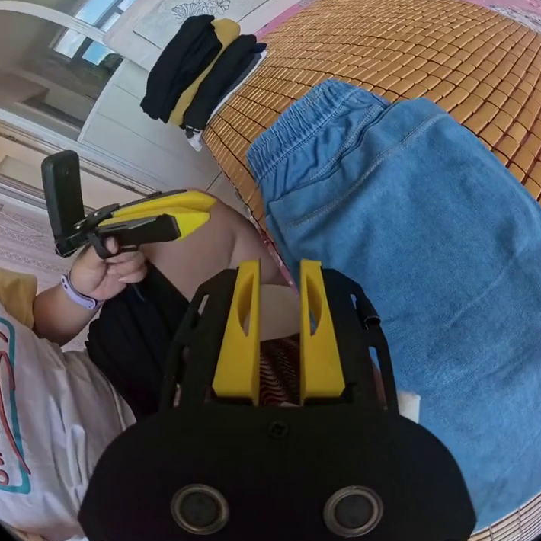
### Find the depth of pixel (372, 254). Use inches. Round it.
7 in

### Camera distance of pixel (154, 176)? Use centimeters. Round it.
119 cm

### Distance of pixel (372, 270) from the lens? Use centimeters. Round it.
19 cm

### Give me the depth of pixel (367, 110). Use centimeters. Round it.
20 cm

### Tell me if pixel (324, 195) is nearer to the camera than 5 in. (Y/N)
N

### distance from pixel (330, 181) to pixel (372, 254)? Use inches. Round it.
4 in

